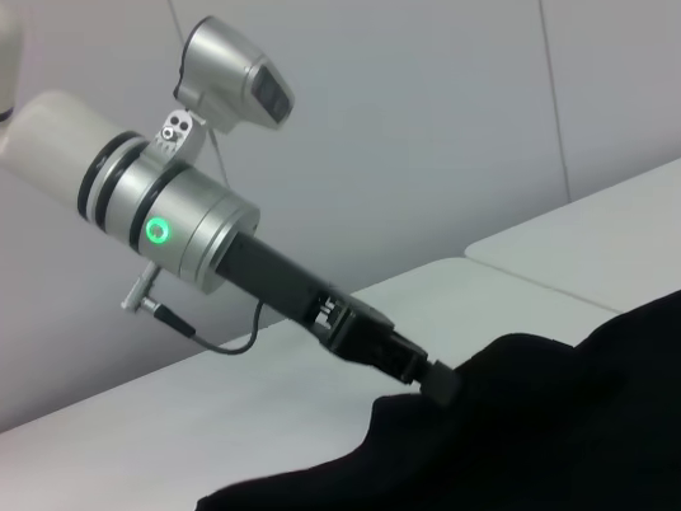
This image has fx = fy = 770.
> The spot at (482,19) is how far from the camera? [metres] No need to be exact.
Roughly 0.84 metres.
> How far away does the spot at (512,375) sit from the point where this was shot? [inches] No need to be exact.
Looks like 19 inches.
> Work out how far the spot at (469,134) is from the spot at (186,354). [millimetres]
Roughly 397 millimetres in a straight line.
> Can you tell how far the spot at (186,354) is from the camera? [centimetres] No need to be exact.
Somewhere near 82 centimetres.
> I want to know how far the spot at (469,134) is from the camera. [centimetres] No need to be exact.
Around 87 centimetres.
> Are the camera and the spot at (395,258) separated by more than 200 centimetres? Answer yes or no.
no
